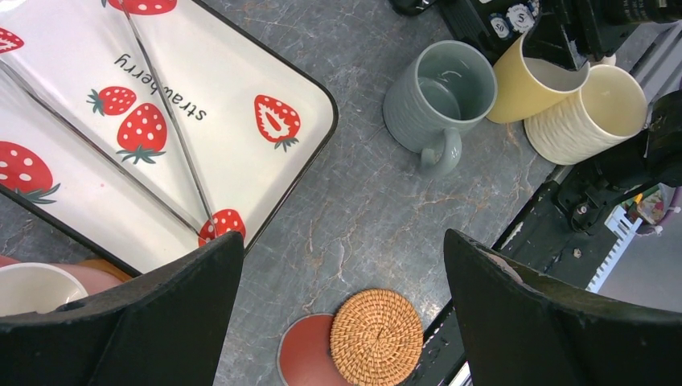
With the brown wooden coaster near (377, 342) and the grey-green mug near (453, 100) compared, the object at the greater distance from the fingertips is the grey-green mug.
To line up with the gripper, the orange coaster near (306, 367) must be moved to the right in this image.
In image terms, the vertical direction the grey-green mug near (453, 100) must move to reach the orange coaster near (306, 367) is down.
